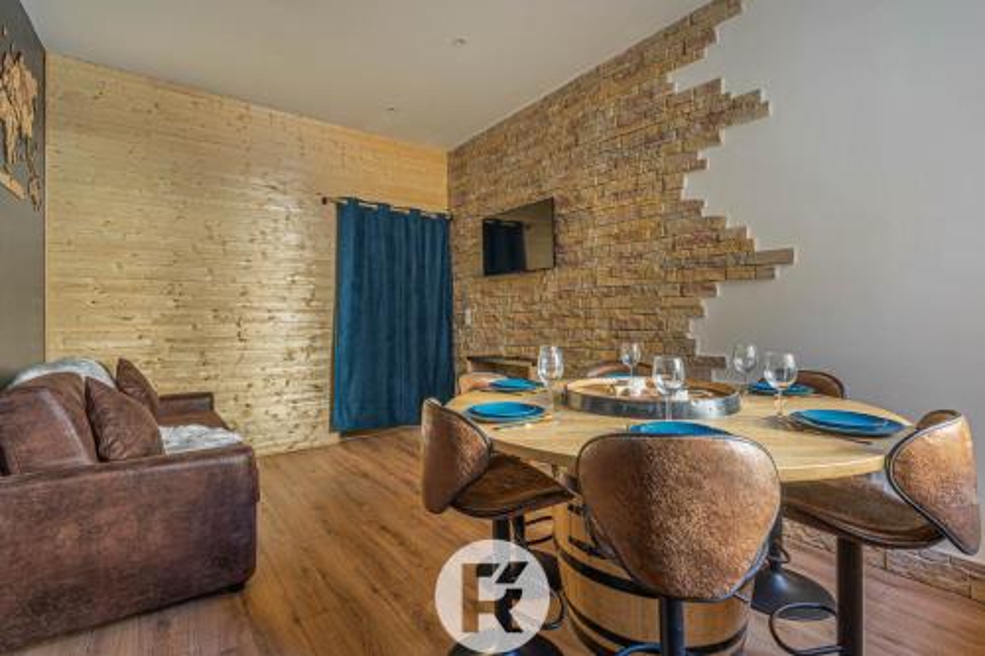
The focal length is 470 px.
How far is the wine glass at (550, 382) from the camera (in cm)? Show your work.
Endpoints: (550, 344), (550, 412)
Real size ≈ 25.2 cm
Size in pixels = 412 − 344 = 68 px
Distance = focal length × real size / size in pixels = 470 × 25.2 / 68 = 174.2 cm
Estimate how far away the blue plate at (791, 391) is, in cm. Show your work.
Endpoints: (749, 386), (814, 392)
Real size ≈ 26.5 cm
Size in pixels = √((814 − 749)² + (392 − 386)²) = 65 px
Distance = focal length × real size / size in pixels = 470 × 26.5 / 65 = 191.6 cm
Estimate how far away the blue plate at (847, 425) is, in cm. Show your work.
Endpoints: (789, 415), (901, 431)
Real size ≈ 31.6 cm
Size in pixels = √((901 − 789)² + (431 − 415)²) = 113 px
Distance = focal length × real size / size in pixels = 470 × 31.6 / 113 = 131.4 cm
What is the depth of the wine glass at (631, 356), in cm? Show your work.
Endpoints: (630, 341), (630, 376)
Real size ≈ 15.4 cm
Size in pixels = 376 − 341 = 35 px
Distance = focal length × real size / size in pixels = 470 × 15.4 / 35 = 206.8 cm
